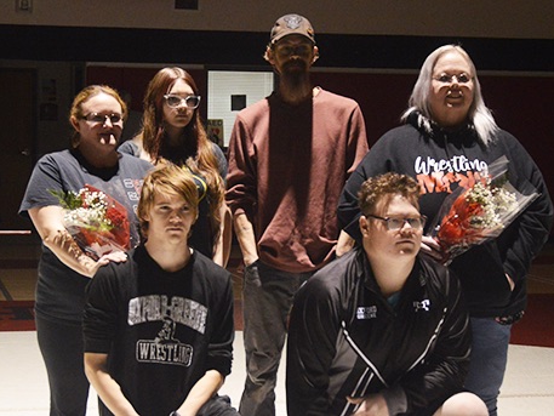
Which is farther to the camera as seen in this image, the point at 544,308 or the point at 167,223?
the point at 544,308

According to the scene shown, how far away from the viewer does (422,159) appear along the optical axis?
11.1ft

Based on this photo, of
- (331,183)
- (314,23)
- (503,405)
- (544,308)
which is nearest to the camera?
(331,183)

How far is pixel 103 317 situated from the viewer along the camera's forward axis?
3.29m

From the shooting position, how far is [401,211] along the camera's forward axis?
3.06 metres

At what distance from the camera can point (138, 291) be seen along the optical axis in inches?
130

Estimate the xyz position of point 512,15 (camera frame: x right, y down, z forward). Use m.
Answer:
(3.10, -2.54, 13.92)

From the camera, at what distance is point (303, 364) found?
10.2 ft

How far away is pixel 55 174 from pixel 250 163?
0.77 m

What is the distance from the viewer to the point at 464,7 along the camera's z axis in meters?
13.8

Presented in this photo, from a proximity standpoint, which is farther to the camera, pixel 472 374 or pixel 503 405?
pixel 503 405

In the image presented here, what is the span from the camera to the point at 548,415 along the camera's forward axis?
206 inches

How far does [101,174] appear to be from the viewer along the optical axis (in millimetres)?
3630

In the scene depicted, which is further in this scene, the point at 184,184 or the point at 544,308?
the point at 544,308

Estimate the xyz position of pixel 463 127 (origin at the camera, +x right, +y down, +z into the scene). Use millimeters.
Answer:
(608, -261, 3434)

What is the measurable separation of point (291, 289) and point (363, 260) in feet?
2.64

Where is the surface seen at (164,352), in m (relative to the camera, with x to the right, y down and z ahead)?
(-0.35, 0.45, 3.29)

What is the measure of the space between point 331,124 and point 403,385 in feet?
3.78

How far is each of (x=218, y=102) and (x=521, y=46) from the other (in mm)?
4083

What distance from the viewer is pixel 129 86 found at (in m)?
13.0

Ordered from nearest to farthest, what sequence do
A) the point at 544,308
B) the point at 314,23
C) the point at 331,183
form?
1. the point at 331,183
2. the point at 544,308
3. the point at 314,23

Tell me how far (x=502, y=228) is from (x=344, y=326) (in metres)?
0.59

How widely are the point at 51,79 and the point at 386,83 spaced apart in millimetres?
4453
